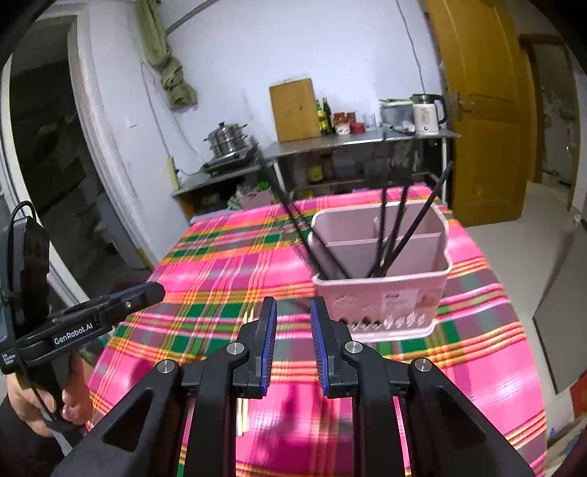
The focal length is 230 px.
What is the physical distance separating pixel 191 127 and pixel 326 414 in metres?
2.001

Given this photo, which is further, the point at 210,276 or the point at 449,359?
the point at 210,276

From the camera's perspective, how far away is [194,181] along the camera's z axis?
4.678 feet

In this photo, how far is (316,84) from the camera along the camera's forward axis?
4.420 ft

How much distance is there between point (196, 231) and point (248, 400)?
0.578 m

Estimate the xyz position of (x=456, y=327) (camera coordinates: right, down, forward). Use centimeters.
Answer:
(21.7, 11.6, 23.0)

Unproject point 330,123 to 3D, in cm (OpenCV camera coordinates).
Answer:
(26.0, -81.3, 144.8)

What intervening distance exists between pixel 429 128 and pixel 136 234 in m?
1.890

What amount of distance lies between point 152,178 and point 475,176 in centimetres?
214.4

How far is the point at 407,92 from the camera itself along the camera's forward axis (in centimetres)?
125.9

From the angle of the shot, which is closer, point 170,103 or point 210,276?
point 210,276

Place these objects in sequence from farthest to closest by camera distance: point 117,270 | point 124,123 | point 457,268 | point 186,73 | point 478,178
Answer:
point 117,270 > point 186,73 > point 478,178 > point 124,123 > point 457,268

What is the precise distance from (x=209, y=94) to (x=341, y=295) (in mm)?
1842

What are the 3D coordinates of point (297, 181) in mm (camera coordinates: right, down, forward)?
(32, -411, 1620)

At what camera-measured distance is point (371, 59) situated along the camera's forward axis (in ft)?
3.849

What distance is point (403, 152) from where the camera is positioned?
138.6 centimetres

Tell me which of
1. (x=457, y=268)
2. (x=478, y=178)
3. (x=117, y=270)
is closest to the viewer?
(x=457, y=268)

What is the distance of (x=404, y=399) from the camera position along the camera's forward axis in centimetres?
5.9

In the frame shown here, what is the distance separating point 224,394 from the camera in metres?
0.054

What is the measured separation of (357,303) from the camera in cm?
23.1

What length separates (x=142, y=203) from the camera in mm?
1166

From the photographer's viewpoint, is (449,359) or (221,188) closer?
(449,359)

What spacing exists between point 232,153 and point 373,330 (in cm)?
137.3
